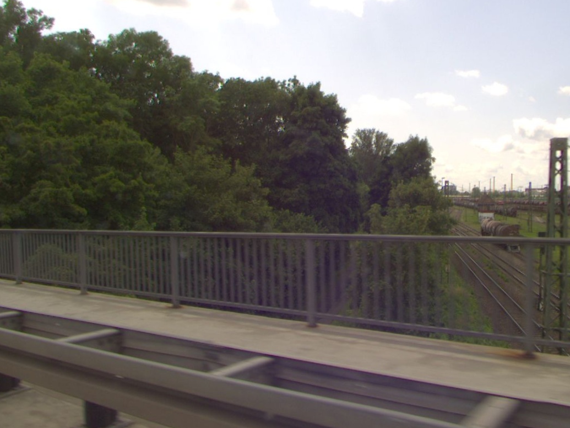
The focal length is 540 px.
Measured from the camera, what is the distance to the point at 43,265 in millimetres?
10049

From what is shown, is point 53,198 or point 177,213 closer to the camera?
point 53,198

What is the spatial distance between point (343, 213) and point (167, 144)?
66.0 ft

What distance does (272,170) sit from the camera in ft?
175

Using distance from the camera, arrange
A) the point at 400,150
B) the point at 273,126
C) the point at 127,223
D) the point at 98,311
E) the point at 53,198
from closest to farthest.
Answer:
1. the point at 98,311
2. the point at 53,198
3. the point at 127,223
4. the point at 273,126
5. the point at 400,150

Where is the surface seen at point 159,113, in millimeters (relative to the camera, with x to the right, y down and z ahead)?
(-11486, -9033, 52362)

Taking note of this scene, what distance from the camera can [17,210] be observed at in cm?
2021

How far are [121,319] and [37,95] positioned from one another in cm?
2625

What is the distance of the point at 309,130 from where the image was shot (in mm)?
53495

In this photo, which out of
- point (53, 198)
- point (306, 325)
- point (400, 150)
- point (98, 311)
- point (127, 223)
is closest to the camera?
point (98, 311)

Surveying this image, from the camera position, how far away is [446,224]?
38.6 m

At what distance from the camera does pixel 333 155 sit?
5768 centimetres

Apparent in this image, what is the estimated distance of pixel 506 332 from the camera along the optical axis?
37305mm

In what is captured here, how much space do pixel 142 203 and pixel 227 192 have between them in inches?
372

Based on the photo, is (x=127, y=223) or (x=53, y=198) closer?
(x=53, y=198)

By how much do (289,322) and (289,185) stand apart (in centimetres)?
1452

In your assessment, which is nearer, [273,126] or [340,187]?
[340,187]

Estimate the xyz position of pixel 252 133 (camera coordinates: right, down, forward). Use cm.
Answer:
(-338, -852, 6036)

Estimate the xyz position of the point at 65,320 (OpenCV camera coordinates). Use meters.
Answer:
(-2.70, 1.27, 7.09)

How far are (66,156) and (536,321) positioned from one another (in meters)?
34.9

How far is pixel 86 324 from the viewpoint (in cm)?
682

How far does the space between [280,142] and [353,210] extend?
38.4 feet

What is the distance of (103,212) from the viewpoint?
25.0m
